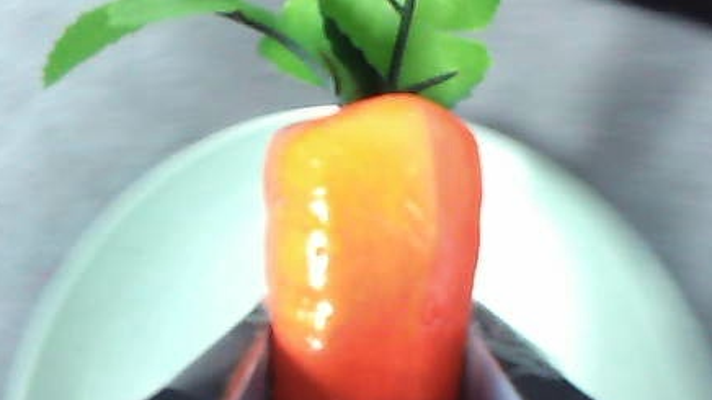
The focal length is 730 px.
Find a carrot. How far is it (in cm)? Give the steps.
Pixel: (373, 185)
Endpoints: (273, 335), (465, 331)
Span in pixels = sqrt((465 - 273)^2 + (335 - 331)^2) = 192 px
Physical span ≈ 2.9 cm
Distance from the camera = focal length * physical span / span in pixels = 730 * 2.9 / 192 = 11.0 cm
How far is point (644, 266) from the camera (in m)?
0.223
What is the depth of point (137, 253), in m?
0.262
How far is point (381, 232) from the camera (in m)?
0.104
